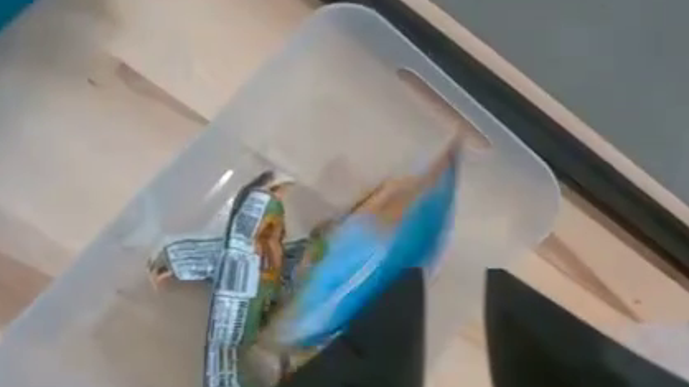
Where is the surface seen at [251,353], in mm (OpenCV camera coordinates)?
(-38, 67, 228)

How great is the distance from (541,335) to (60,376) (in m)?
0.244

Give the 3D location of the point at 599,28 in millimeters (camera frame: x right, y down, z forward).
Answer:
(700, -454, 1403)

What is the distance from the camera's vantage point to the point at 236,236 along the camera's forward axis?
0.751 feet

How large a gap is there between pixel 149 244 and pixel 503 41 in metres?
1.233

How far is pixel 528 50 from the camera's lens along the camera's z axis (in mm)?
1334

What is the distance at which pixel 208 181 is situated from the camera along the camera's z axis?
28.0cm

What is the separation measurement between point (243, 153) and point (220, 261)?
0.245ft

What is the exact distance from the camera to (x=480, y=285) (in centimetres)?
30.2

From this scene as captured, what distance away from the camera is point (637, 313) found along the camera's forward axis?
32.2cm

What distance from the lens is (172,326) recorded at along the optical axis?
265mm

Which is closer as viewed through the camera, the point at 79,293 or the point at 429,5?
the point at 79,293

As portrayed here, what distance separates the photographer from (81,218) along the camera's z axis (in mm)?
265

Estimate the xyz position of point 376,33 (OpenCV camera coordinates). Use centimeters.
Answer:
(1.5, -7.1, 23.8)

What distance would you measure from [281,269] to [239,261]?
19 millimetres

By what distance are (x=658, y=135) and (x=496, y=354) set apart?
155.0 centimetres

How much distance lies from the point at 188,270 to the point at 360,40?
12.7cm

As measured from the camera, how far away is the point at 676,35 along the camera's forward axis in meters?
1.467

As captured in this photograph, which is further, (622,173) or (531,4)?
(531,4)

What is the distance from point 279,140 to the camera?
0.956 feet

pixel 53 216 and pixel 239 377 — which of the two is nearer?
pixel 239 377

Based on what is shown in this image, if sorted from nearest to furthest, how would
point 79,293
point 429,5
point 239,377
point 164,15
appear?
point 239,377, point 79,293, point 164,15, point 429,5

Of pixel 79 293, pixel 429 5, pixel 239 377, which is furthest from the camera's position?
pixel 429 5
